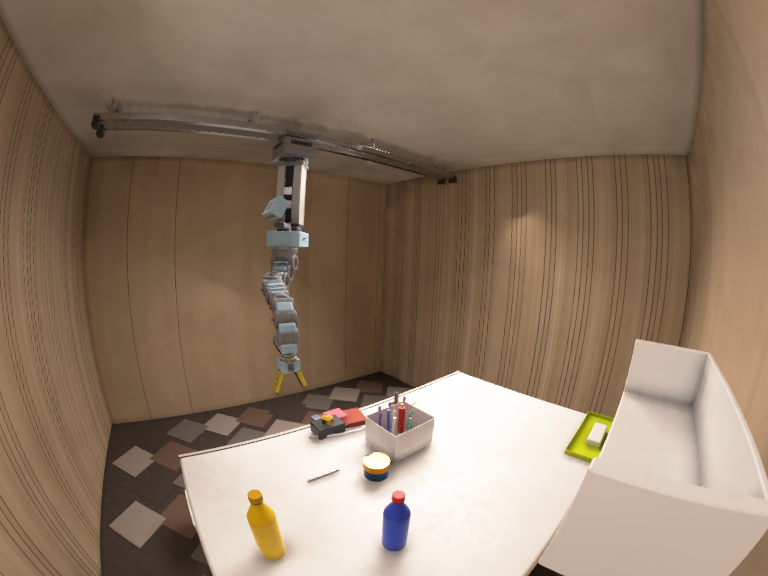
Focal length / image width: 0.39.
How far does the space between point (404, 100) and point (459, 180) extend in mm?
1485

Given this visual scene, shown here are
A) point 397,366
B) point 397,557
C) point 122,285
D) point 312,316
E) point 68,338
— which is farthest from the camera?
point 397,366

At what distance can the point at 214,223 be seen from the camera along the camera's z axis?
236.2 cm

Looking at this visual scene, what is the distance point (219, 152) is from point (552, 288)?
292.9cm

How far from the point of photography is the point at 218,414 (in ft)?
7.940

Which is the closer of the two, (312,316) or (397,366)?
(312,316)

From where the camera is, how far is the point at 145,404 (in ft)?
6.673

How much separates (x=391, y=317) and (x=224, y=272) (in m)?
1.985

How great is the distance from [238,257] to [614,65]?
2.972 metres

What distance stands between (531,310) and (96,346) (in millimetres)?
3733

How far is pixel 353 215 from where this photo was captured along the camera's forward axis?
3.309 metres

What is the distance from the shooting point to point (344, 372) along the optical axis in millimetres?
3482

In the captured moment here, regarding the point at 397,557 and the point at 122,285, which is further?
the point at 122,285

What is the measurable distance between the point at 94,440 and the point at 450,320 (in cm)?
333.0

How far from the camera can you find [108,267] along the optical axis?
1769mm

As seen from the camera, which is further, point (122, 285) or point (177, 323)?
point (177, 323)

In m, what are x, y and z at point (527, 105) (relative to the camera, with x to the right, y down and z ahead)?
(0.753, -0.958, 1.260)

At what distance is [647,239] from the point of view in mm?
1499

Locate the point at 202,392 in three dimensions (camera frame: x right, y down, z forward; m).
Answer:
(-1.739, 1.001, 2.414)

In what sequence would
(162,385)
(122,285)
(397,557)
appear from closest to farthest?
1. (397,557)
2. (122,285)
3. (162,385)

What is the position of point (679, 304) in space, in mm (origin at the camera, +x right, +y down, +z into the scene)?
(1982, 111, 1331)

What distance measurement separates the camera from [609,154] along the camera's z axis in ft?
5.319

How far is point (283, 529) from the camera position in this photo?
0.644 meters
